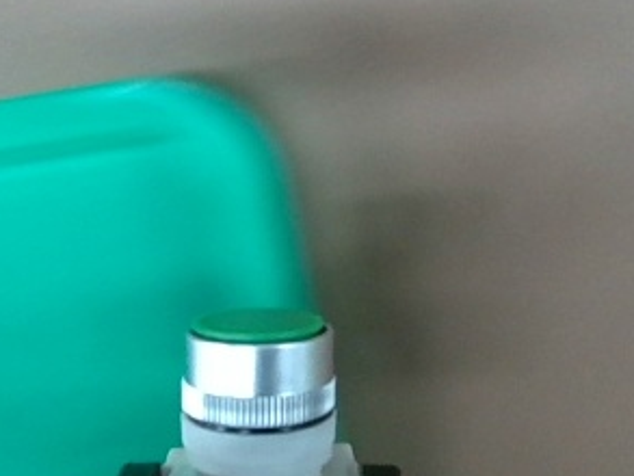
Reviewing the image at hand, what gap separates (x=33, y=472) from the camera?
0.307 meters

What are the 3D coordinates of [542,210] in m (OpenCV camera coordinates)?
(0.071, -0.009, 0.266)

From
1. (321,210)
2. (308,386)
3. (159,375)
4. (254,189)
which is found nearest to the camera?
(308,386)

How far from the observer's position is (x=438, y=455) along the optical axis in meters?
0.299

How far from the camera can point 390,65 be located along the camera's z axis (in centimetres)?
25.2

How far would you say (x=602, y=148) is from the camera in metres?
0.259

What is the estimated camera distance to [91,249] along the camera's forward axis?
0.275 metres

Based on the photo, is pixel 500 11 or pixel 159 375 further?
pixel 159 375

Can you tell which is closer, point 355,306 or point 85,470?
point 355,306

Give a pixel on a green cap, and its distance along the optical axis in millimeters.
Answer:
(256, 425), 141 millimeters

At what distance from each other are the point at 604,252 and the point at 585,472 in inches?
3.27

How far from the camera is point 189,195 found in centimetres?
26.8

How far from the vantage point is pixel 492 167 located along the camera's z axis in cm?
26.2

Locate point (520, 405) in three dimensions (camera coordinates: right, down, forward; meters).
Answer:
(0.070, 0.057, 0.291)

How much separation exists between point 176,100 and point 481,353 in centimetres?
13.3

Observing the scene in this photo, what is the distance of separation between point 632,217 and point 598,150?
25 millimetres

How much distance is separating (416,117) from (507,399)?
0.340ft

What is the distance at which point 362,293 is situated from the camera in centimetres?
27.8
